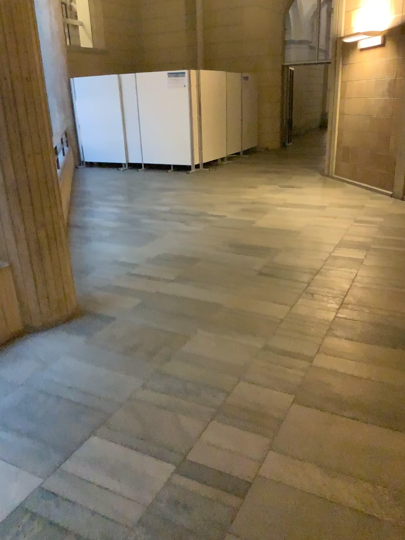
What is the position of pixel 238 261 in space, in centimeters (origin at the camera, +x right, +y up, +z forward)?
(34, 2, 411)

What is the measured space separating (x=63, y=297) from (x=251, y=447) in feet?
5.63

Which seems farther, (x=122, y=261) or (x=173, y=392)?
(x=122, y=261)

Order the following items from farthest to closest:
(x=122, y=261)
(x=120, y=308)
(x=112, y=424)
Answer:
1. (x=122, y=261)
2. (x=120, y=308)
3. (x=112, y=424)

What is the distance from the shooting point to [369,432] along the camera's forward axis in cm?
199

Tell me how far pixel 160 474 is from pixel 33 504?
483 millimetres

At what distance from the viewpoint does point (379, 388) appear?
2.29 m

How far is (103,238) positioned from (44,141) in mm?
2140

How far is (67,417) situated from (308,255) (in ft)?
9.07

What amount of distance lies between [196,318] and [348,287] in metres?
1.27

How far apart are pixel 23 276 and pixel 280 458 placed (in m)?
1.92

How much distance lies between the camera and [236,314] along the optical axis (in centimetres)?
313

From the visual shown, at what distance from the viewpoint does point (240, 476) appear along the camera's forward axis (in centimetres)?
178

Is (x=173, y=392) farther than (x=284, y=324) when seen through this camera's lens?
No

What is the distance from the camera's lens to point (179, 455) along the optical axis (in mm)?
1896

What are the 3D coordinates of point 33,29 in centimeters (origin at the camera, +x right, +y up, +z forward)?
(-95, 132, 253)

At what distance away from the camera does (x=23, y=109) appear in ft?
8.52

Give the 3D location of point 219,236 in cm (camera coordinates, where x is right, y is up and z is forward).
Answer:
(19, 30, 479)

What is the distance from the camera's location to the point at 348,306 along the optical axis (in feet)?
10.5

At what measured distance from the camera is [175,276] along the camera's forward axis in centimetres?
381

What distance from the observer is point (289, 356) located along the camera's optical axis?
102 inches

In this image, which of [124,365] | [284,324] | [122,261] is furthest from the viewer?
[122,261]

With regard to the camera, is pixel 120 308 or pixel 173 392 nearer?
pixel 173 392
